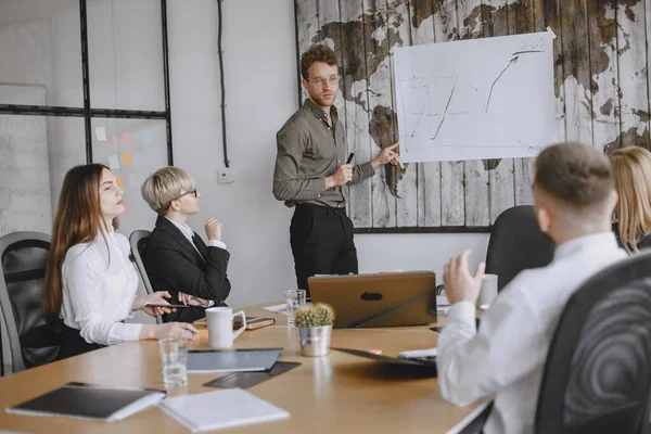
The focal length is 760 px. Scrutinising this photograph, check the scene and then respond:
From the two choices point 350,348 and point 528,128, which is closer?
point 350,348

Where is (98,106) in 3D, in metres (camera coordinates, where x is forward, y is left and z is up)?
(4.18, 1.24, 0.60)

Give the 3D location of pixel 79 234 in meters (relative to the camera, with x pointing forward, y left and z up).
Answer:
(2.45, 0.79, -0.06)

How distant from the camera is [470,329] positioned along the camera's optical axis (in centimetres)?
144

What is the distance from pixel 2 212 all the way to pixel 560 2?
2871mm

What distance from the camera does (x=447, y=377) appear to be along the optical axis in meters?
1.39

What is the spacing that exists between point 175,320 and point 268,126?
1738mm

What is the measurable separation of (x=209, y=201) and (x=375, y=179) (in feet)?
3.55

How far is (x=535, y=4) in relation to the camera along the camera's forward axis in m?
3.63

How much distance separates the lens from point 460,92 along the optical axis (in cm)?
378

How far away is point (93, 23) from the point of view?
4141 mm

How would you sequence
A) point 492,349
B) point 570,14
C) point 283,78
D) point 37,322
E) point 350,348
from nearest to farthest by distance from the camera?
point 492,349 < point 350,348 < point 37,322 < point 570,14 < point 283,78

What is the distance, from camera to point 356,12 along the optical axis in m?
4.02

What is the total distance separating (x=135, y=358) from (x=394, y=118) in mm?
2368

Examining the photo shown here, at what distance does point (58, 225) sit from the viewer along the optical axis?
247 centimetres

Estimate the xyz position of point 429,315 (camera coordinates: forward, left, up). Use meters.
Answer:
(2.19, -0.30, -0.28)

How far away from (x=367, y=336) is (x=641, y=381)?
2.80 ft

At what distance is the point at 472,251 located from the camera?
3.81 m

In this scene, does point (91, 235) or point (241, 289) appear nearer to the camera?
point (91, 235)

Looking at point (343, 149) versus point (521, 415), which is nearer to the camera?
point (521, 415)

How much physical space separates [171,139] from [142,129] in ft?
0.67

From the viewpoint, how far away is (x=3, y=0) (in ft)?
12.3

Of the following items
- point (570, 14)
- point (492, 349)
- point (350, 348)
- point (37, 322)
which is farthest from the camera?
point (570, 14)
